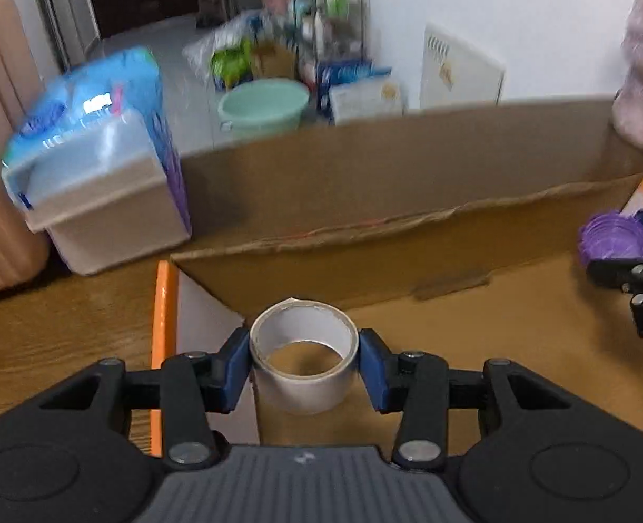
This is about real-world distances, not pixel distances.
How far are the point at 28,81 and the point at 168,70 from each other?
2770 millimetres

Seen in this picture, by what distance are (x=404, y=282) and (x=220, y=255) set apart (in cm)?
11.3

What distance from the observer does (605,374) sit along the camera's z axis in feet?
0.641

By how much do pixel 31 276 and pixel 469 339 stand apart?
310 millimetres

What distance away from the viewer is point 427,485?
0.053 metres

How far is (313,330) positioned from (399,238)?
0.243 ft

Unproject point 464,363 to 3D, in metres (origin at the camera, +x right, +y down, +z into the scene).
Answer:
(0.082, 0.059, 0.211)

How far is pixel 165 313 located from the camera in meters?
0.156

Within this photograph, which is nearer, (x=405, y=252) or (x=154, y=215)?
(x=405, y=252)

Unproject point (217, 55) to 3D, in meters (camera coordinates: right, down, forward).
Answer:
(-0.600, -1.190, 2.000)

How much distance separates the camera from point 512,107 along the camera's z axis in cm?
41.5

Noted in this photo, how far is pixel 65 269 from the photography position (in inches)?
10.56

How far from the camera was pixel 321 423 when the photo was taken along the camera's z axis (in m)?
0.193

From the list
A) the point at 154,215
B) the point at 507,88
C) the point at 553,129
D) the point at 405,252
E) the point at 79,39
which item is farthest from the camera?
the point at 79,39

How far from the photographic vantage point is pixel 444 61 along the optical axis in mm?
1125

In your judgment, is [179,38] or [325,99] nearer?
[325,99]

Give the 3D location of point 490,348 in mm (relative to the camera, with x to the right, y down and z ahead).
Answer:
(100, 53, 216)

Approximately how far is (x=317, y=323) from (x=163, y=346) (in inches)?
2.49

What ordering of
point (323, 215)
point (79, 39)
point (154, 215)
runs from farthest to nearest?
point (79, 39) → point (323, 215) → point (154, 215)

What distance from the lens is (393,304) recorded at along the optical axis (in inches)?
9.40

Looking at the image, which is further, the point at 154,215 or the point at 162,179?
the point at 154,215

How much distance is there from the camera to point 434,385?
8.8 centimetres

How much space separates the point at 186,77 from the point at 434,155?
257.5cm
